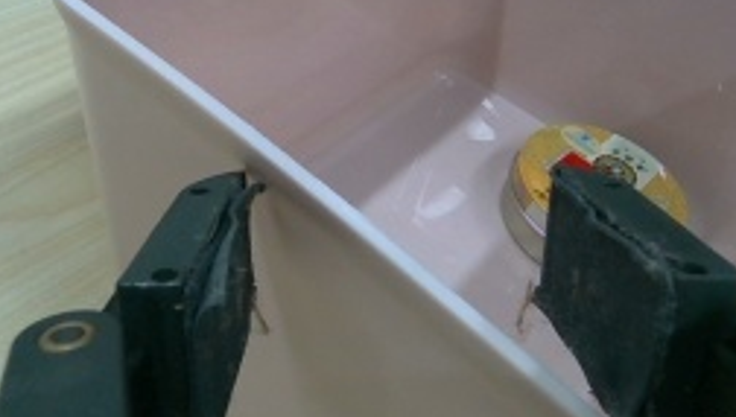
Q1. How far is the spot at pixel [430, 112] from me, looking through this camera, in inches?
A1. Approximately 11.6 inches

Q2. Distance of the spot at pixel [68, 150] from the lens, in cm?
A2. Approximately 25.4 centimetres

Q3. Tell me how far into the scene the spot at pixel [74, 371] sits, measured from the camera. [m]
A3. Approximately 0.061 metres

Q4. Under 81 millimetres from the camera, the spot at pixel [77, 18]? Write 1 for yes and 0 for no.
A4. 0

